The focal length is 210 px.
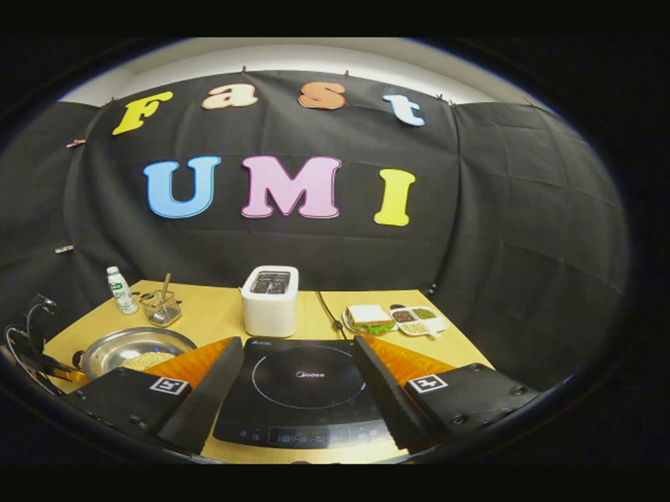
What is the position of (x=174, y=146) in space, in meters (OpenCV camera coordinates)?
(-0.599, -0.514, 0.539)

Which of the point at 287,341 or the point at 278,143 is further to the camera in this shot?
the point at 278,143

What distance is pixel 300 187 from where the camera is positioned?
70.5 centimetres

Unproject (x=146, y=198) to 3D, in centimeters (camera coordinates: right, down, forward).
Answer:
(-76.4, -28.5, 57.6)

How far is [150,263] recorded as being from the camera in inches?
26.34

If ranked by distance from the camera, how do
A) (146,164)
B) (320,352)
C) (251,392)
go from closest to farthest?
(251,392)
(320,352)
(146,164)

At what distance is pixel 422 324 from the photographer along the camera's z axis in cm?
53.1

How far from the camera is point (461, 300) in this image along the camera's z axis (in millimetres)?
818

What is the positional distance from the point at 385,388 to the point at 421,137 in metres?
0.980

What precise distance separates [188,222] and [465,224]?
1166 millimetres

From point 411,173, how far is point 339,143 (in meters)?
0.311

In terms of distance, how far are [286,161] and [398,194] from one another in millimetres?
440

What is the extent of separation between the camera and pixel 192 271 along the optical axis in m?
0.730

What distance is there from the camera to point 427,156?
0.740 m

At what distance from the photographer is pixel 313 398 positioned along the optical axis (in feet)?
0.819

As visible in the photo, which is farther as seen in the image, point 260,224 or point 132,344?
point 260,224

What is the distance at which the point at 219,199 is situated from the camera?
2.171 feet

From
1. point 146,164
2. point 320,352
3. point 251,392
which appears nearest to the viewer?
point 251,392

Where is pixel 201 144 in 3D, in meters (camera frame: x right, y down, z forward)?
(-0.470, -0.483, 0.570)

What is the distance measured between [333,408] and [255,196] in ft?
2.388

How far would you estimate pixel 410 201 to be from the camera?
79.1cm

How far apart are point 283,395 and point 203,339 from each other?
299mm

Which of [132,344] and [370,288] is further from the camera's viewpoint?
[370,288]
